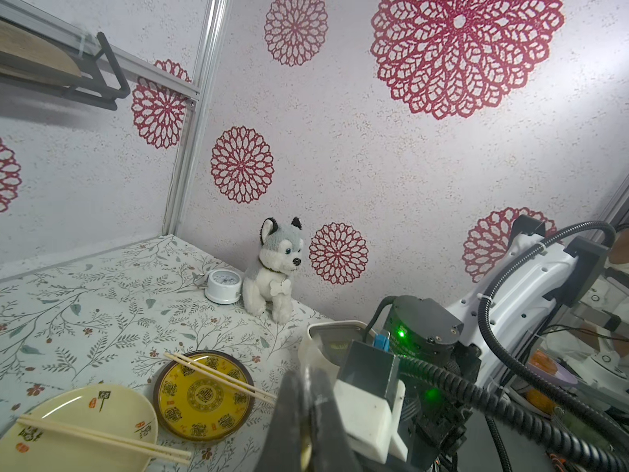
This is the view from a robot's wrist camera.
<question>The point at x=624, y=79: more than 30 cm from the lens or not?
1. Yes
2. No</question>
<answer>1</answer>
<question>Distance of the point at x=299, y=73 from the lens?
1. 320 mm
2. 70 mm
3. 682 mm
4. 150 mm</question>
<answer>3</answer>
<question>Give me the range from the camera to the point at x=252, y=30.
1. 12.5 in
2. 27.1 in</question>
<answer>2</answer>
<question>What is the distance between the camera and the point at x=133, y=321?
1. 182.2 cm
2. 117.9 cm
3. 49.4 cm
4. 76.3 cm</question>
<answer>3</answer>
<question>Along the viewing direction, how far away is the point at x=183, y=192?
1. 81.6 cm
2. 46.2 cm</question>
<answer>1</answer>
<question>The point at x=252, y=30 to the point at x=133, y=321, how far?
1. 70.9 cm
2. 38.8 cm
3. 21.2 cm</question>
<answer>1</answer>
